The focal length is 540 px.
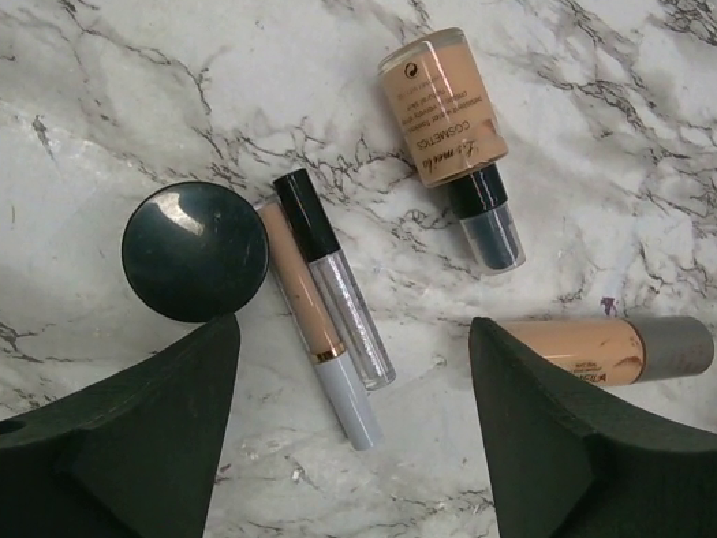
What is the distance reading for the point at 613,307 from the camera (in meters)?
0.265

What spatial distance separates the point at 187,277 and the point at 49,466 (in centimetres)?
10.6

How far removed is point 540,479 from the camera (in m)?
0.085

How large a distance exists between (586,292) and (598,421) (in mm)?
199

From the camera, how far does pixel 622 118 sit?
0.267 meters

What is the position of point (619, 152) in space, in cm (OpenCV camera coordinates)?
(13.3, -5.9, 26.6)

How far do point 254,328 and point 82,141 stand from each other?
0.090 m

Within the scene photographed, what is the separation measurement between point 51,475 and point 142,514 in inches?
1.16

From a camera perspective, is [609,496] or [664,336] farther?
[664,336]

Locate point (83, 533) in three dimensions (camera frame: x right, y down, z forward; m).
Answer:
(-0.037, 0.036, 0.074)

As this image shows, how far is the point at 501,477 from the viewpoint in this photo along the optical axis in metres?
0.112

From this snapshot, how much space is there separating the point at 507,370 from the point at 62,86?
6.93 inches

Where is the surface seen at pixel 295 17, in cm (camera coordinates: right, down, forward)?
(-2.5, -10.1, 21.3)

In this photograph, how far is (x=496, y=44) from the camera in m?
0.242

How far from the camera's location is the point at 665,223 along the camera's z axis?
0.277 metres

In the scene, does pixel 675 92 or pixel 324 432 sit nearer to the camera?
pixel 324 432

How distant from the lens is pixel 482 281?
24.1cm

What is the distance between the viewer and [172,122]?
0.651ft

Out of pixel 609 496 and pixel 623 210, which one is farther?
pixel 623 210

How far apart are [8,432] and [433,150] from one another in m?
0.164

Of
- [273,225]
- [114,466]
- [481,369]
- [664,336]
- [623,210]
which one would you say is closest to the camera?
[114,466]

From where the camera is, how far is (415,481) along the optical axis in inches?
9.08

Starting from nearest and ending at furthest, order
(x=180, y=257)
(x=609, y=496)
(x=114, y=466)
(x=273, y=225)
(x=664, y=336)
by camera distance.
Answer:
(x=609, y=496) < (x=114, y=466) < (x=180, y=257) < (x=273, y=225) < (x=664, y=336)
